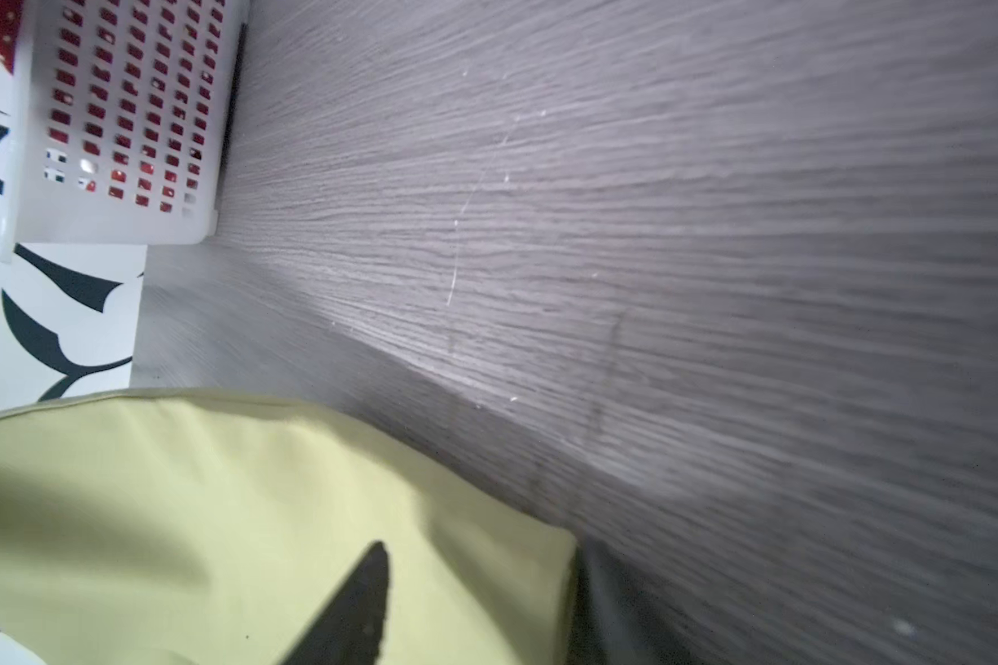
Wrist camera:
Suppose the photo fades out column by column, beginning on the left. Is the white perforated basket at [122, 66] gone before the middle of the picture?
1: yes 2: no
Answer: 1: yes
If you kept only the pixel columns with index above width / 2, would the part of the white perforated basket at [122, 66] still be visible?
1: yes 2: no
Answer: 2: no
